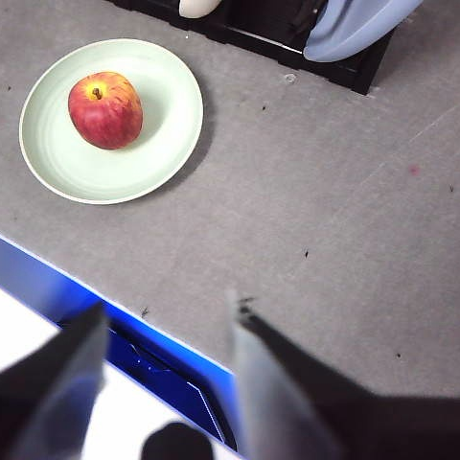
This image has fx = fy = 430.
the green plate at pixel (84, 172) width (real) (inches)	7.8
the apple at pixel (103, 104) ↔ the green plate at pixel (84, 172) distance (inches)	3.3
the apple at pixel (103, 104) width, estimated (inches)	2.7
